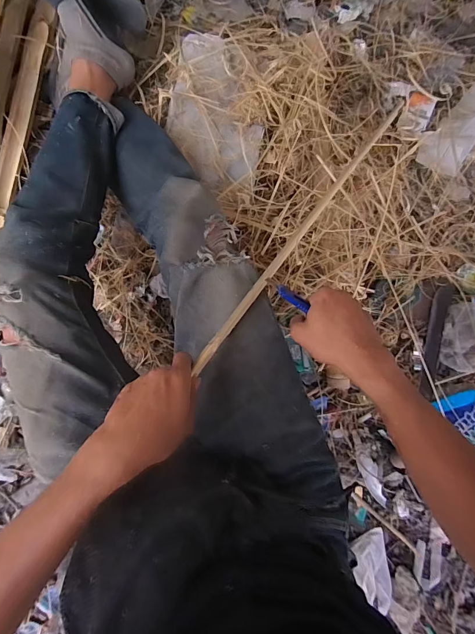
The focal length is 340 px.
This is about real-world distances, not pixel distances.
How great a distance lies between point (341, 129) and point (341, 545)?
2.429 ft

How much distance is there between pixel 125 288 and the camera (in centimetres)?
68.5

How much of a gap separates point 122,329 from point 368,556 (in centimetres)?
65.5

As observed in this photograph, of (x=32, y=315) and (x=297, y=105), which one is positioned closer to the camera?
(x=32, y=315)

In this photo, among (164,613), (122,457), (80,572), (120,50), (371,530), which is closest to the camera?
(122,457)

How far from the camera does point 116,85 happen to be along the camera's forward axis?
62.4 cm

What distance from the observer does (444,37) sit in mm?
849

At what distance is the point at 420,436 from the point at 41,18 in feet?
3.269

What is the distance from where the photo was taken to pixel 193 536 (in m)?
0.368

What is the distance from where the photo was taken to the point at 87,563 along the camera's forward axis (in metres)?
0.396

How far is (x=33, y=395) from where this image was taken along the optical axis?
42.6cm

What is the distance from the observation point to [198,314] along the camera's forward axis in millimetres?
477

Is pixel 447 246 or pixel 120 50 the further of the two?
pixel 447 246

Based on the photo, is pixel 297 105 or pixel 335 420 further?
pixel 335 420

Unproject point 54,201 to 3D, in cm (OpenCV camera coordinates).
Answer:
(-27.2, -17.2, 48.2)

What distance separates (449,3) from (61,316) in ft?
4.003

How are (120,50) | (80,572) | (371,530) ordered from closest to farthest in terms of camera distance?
(80,572) → (120,50) → (371,530)

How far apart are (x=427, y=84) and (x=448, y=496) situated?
2.901ft

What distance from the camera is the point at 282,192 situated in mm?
709

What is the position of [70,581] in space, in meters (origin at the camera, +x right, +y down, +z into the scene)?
(-0.182, 0.282, 0.394)

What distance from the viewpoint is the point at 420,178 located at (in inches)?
31.32

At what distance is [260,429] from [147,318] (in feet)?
1.183

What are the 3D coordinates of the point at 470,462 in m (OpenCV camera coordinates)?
(0.223, 0.137, 0.361)
